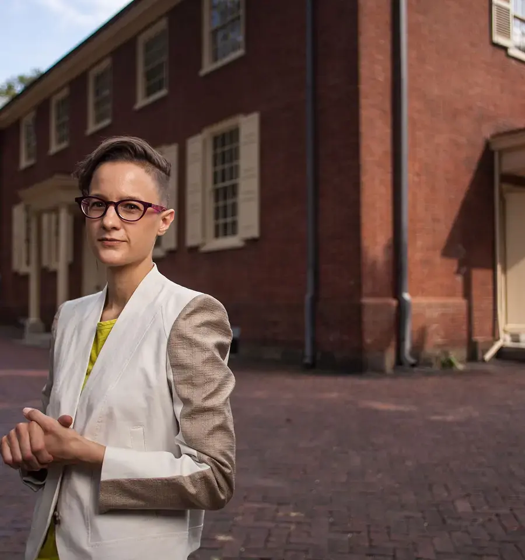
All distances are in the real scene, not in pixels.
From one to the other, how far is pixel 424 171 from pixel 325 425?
5.64 metres

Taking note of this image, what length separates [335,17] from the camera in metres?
9.40

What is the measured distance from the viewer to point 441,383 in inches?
312

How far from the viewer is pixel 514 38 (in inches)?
453

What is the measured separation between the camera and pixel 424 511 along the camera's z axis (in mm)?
3285

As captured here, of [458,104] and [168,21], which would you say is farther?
[168,21]

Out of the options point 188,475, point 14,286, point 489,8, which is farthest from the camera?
point 14,286

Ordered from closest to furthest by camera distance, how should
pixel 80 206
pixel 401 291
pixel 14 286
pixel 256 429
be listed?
pixel 80 206, pixel 256 429, pixel 401 291, pixel 14 286

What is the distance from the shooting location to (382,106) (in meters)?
9.29

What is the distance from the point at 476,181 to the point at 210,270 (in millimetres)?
4874

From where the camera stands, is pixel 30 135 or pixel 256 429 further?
pixel 30 135

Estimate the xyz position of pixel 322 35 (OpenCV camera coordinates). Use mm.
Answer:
(907, -3668, 9570)

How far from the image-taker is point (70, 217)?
1480 centimetres

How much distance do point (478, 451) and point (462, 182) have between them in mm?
6686

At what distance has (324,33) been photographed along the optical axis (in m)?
9.56

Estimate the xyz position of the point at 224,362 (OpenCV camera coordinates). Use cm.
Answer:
(-7, 16, 127)

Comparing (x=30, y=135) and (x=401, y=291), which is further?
(x=30, y=135)

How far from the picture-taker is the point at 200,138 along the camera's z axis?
39.0 ft

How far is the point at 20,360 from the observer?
432 inches

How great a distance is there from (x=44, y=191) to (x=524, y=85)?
10355mm

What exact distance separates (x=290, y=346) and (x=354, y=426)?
4.56 meters

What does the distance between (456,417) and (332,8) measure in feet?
21.3

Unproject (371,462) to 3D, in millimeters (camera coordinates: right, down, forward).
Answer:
(726, 1215, 4230)
